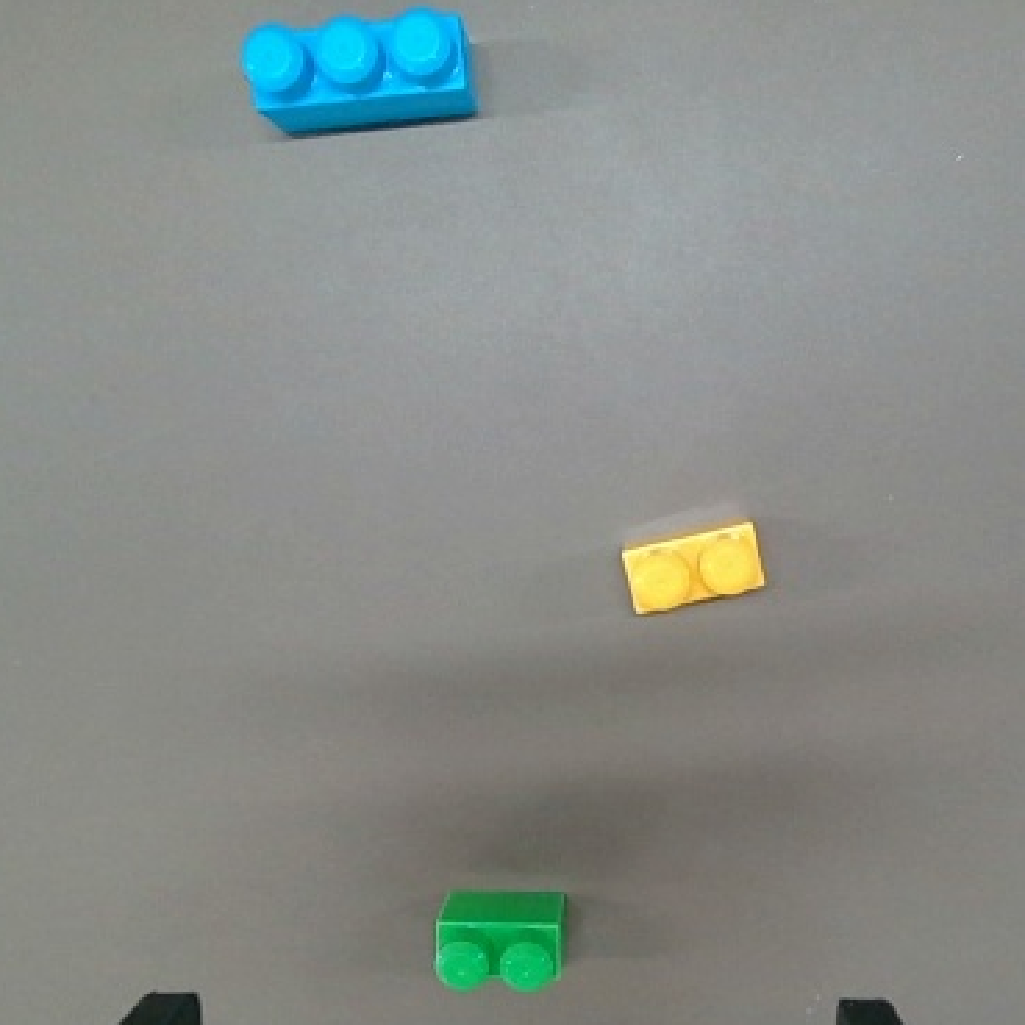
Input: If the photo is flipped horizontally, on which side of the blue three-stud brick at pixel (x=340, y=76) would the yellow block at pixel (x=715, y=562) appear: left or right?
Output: left
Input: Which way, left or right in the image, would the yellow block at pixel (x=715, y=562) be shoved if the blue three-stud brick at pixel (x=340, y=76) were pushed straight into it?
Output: right
